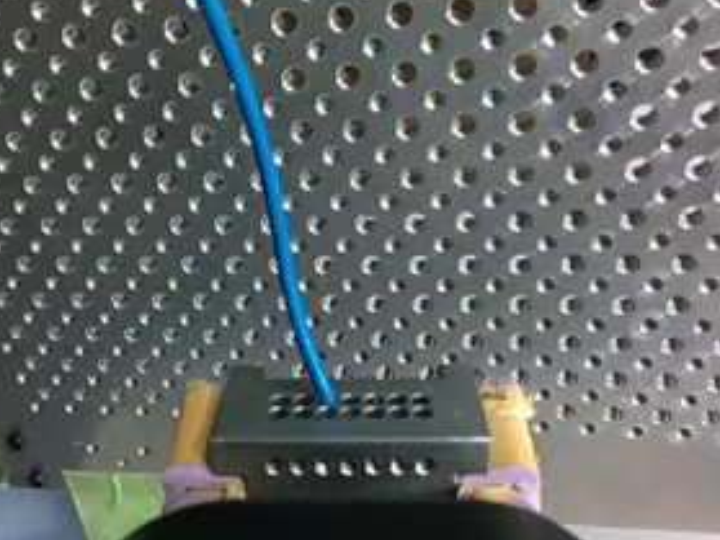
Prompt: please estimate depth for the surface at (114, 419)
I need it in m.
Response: Somewhere near 0.402 meters.

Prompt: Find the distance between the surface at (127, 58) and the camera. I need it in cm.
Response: Its depth is about 28.6 centimeters.

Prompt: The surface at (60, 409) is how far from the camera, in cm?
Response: The depth is 40.4 centimeters.

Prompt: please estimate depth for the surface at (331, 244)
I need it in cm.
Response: 31.9 centimeters or so.

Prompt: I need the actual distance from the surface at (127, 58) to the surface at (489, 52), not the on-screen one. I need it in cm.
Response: 13.0 centimeters or so.

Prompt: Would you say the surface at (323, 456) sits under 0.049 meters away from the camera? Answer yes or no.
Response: No

